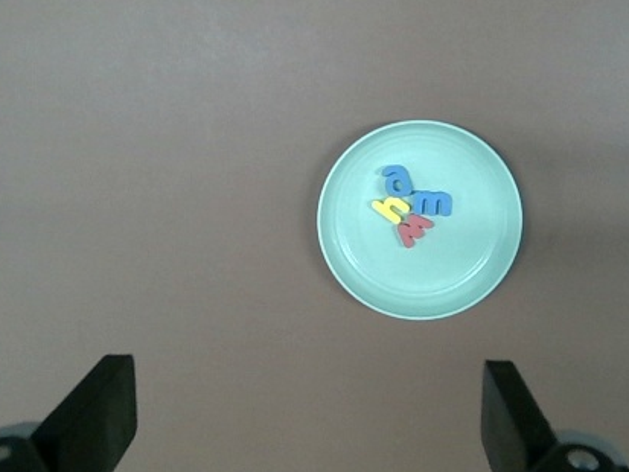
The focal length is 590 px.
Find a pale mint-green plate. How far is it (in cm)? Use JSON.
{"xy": [453, 267], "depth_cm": 60.4}
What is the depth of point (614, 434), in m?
0.620
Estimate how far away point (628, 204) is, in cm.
59.3
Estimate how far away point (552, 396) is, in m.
0.619
